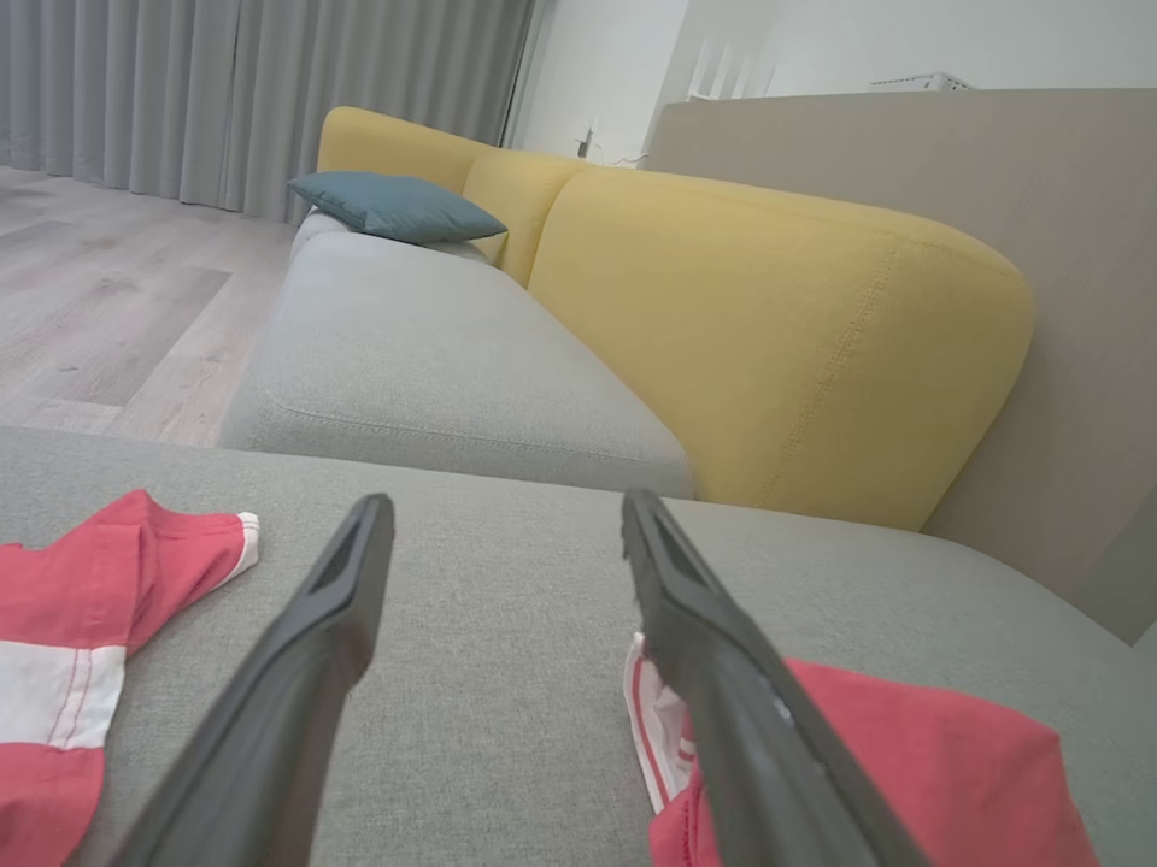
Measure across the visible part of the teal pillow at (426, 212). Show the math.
Real span ≈ 65.3 cm
Opposite edges: (289, 185), (506, 229)
Span in pixels = √((506 - 289)² + (229 - 185)²) = 221 px
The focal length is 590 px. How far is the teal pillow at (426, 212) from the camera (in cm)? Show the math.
Depth = focal length · real span / span in pixels = 590 · 65.3 / 221 = 174.3 cm
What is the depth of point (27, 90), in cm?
282.6
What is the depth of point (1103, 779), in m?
0.324
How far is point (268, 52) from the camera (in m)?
3.015
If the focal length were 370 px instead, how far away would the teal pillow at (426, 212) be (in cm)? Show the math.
Depth = focal length · real span / span in pixels = 370 · 65.3 / 221 = 109.3 cm
